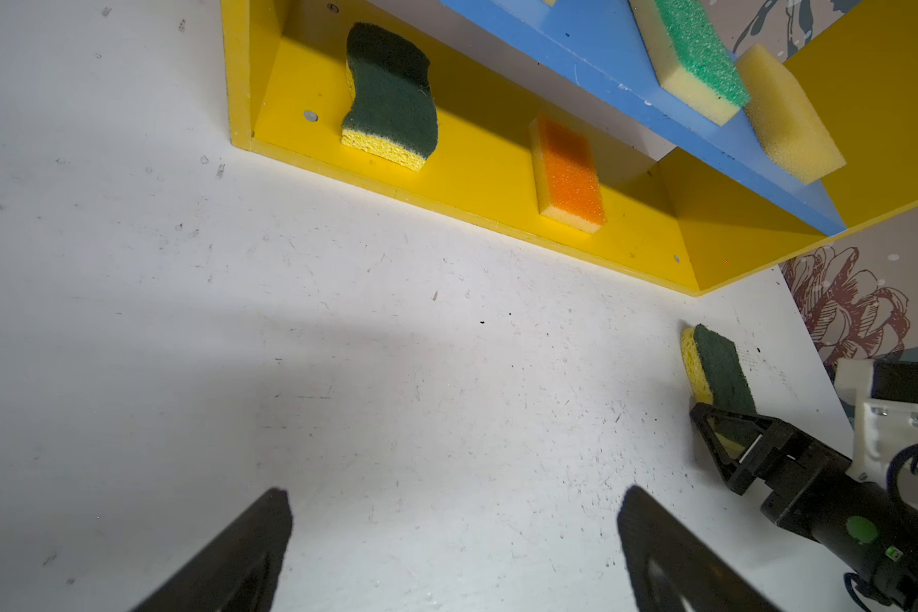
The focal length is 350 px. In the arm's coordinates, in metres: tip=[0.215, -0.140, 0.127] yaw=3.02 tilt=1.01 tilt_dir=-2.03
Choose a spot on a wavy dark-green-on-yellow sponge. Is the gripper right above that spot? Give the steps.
Wavy dark-green-on-yellow sponge: at (390, 121)
Where the gripper would land: (347, 499)
Error right in the picture ≈ -0.006 m (measured parallel to the ground, though from here the point appears right of the landing spot)
Error up in the picture ≈ 0.230 m
Picture right, in the arm's axes = (cos(yaw), sin(yaw)) = (cos(3.02), sin(3.02)) = (-0.993, 0.121)
Picture up, in the arm's axes = (-sin(yaw), cos(yaw)) = (-0.121, -0.993)
Move = error right · picture right + error up · picture up = -0.006 · (-0.993, 0.121) + 0.230 · (-0.121, -0.993) = (-0.022, -0.229) m
Goal = tip + move = (0.215, -0.140) + (-0.022, -0.229) = (0.193, -0.369) m
Length of the move = √((-0.022)² + (-0.229)²) = 0.230 m
Lined up (within 0.02 m)? 0.230 ≥ 0.02, so no
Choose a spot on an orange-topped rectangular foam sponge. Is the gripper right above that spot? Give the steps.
Orange-topped rectangular foam sponge: at (569, 199)
Where the gripper would land: (347, 499)
Error right in the picture ≈ 0.173 m
Error up in the picture ≈ 0.235 m
Picture right, in the arm's axes = (cos(yaw), sin(yaw)) = (cos(3.02), sin(3.02)) = (-0.993, 0.121)
Picture up, in the arm's axes = (-sin(yaw), cos(yaw)) = (-0.121, -0.993)
Move = error right · picture right + error up · picture up = 0.173 · (-0.993, 0.121) + 0.235 · (-0.121, -0.993) = (-0.200, -0.212) m
Goal = tip + move = (0.215, -0.140) + (-0.200, -0.212) = (0.015, -0.352) m
Length of the move = √((-0.200)² + (-0.212)²) = 0.291 m
Lined up (within 0.02 m)? 0.291 ≥ 0.02, so no
